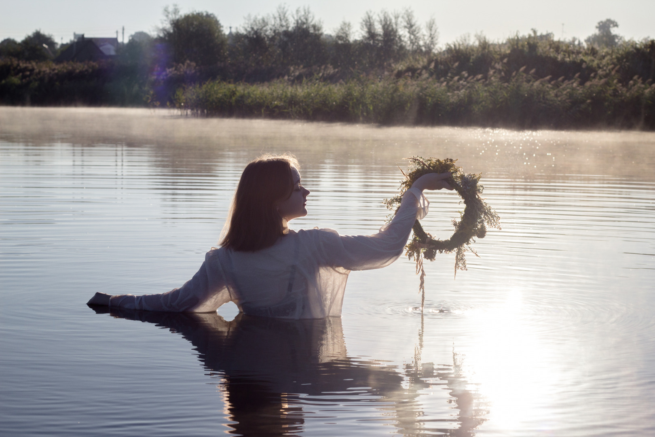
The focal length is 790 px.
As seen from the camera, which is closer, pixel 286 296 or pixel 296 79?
pixel 286 296

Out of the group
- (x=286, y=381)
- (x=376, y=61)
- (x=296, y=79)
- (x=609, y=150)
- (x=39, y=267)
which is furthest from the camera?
(x=376, y=61)

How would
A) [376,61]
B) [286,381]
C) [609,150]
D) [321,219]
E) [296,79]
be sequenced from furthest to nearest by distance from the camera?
[376,61]
[296,79]
[609,150]
[321,219]
[286,381]

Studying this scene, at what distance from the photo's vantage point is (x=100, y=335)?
454 centimetres

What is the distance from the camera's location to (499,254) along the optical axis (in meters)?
7.15

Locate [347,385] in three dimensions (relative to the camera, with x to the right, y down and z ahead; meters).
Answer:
(0.10, 0.79, 3.73)

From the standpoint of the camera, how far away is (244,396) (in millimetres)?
3535

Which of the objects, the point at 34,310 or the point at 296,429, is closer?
the point at 296,429

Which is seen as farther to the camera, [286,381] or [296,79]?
[296,79]

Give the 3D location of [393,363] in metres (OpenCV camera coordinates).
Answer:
(0.34, 0.76, 4.13)

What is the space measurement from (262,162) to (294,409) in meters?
1.48

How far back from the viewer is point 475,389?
369 centimetres

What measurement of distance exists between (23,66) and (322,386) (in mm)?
51327

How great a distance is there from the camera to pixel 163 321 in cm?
485

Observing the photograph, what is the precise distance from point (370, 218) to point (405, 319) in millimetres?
3690

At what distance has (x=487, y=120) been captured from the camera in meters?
27.2

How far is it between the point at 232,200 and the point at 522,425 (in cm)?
206

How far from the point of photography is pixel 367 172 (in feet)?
45.8

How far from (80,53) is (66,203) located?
7488cm

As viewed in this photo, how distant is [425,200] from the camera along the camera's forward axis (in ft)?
15.7

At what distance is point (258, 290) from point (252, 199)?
599mm

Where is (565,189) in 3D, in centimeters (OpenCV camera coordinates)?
(365, -44, 1210)

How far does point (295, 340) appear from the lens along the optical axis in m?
4.48
